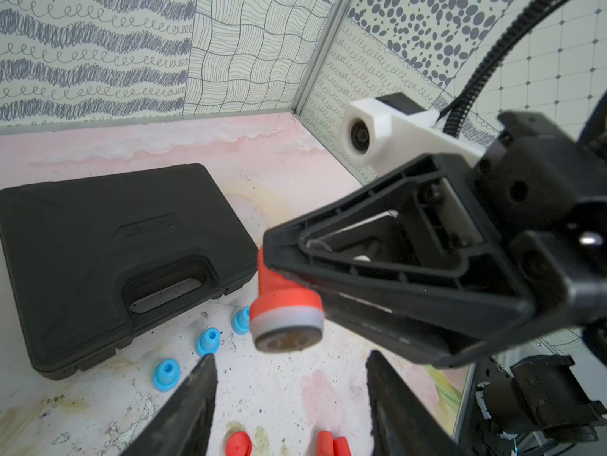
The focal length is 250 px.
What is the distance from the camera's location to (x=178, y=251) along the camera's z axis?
290mm

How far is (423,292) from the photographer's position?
0.078m

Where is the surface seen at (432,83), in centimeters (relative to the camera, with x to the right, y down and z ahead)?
(30.0, -31.8, 60.6)

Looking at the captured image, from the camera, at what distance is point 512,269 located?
7.8 cm

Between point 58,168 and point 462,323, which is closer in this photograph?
point 462,323

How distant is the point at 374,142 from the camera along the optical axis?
0.151 metres

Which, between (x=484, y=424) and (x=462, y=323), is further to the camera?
(x=484, y=424)

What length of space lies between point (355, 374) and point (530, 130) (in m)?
0.365

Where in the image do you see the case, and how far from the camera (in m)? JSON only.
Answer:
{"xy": [110, 253], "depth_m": 0.255}

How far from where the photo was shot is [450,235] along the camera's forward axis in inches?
3.74

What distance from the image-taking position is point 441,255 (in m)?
0.090

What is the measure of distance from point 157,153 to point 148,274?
0.269 meters

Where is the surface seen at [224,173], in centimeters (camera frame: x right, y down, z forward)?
(-15.7, -10.2, 49.6)

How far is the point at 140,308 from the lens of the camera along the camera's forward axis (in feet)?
0.972

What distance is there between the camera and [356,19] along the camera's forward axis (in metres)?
0.662

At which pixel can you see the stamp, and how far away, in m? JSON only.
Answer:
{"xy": [280, 291], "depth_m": 0.087}

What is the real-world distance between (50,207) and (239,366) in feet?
0.864

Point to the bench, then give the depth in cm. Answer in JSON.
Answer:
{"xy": [288, 394], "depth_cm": 31.9}

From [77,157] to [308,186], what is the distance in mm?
419

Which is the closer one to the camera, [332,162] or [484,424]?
[484,424]
